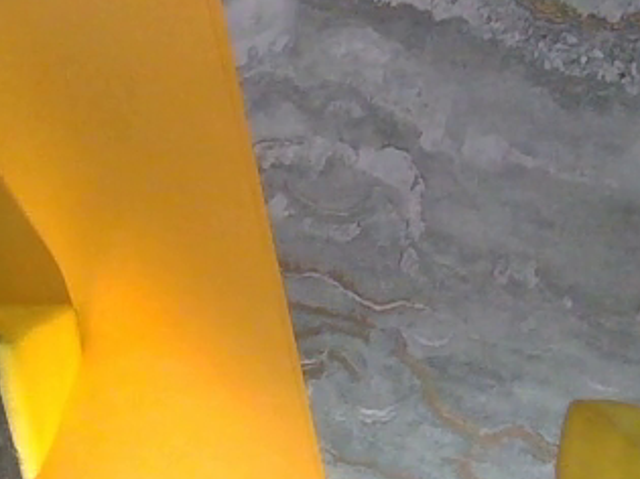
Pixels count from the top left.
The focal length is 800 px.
So how far away from us is pixel (521, 437) in this picture? In cm, please.
Answer: The camera is 14.3 centimetres from pixel (521, 437).
Give me the range from the camera to pixel (529, 463). In cm, please.
Answer: 14.3 centimetres.
how far is pixel (521, 437) from pixel (537, 431) in real life
In cm, please.
Answer: roughly 0.3 centimetres
dist pixel (293, 331) to pixel (322, 15)? In cm, please.
Answer: roughly 6.5 centimetres
I want the one farther from the camera, pixel (602, 163) or pixel (322, 15).
Answer: I'd go with pixel (322, 15).
Compute the depth of pixel (537, 431) in camera coordinates. In cm, please.
Answer: About 14.1 centimetres.
Depth check: which is nearer the camera, pixel (293, 331) or pixel (632, 293)?
Answer: Pretty sure it's pixel (632, 293).
